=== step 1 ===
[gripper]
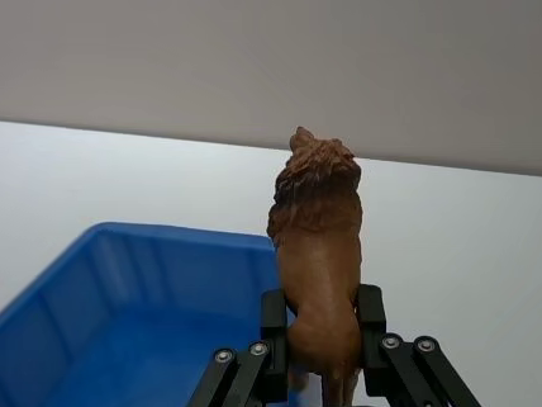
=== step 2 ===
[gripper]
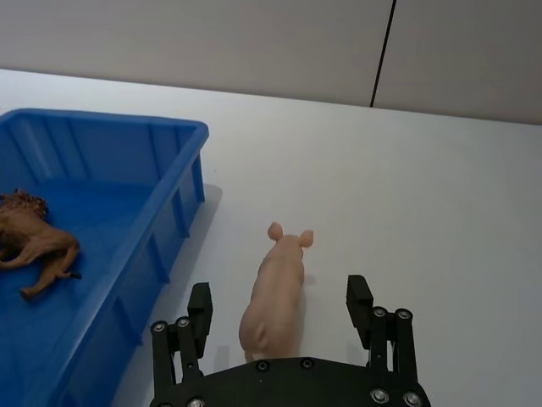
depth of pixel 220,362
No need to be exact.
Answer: 8 inches
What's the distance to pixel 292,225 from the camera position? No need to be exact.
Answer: 12 inches
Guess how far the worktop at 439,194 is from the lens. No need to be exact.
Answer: 13 inches
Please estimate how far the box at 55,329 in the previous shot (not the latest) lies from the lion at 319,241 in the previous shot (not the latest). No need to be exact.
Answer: 9 inches
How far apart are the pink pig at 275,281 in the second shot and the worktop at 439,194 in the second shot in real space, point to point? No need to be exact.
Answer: 9 inches
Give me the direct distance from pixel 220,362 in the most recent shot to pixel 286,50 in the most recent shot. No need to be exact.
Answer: 17 inches
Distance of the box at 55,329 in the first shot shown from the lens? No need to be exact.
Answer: 13 inches
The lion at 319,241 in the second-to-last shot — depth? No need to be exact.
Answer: 7 inches
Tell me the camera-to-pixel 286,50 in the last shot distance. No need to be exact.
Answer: 19 inches
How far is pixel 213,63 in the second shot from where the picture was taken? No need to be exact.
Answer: 20 inches
